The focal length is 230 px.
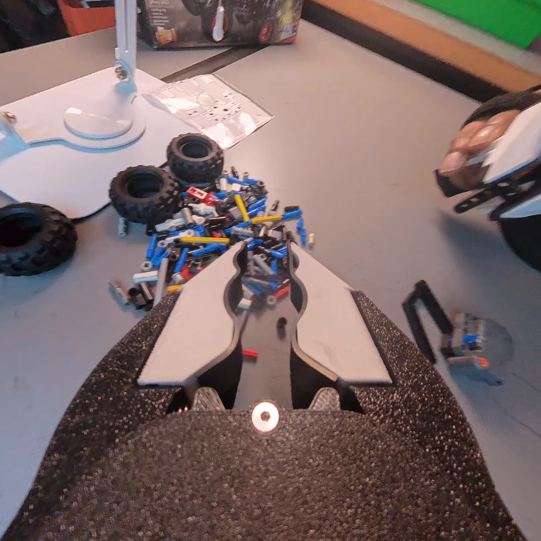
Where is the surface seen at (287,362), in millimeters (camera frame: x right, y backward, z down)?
(13, -172, 68)

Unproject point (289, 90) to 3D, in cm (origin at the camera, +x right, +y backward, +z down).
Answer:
(3.0, -35.8, -27.7)

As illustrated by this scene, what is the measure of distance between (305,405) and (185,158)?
230mm

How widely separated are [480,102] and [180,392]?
699 millimetres

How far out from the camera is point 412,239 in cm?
25.2

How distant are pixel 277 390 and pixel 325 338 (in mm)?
107

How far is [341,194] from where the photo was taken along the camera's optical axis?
0.268 meters

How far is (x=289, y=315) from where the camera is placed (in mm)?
190

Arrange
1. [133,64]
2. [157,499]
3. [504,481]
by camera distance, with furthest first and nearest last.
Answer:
[133,64] > [504,481] > [157,499]

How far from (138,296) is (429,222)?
1.012ft

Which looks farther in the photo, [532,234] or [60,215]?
[532,234]

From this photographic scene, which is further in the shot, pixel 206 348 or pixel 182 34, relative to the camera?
pixel 182 34

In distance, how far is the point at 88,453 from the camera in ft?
0.163

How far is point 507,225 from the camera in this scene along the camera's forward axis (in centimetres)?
28.2

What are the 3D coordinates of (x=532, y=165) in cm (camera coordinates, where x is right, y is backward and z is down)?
(18.9, -16.6, -7.5)

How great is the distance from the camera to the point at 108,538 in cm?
3.7

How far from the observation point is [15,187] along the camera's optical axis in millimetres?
197

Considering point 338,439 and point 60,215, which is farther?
point 60,215

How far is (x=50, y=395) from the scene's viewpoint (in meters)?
0.140

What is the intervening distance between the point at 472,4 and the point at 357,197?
564 mm

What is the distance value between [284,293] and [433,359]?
0.436 ft

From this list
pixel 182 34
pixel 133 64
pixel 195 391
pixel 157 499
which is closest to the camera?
pixel 157 499

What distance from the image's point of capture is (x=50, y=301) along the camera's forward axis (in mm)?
164
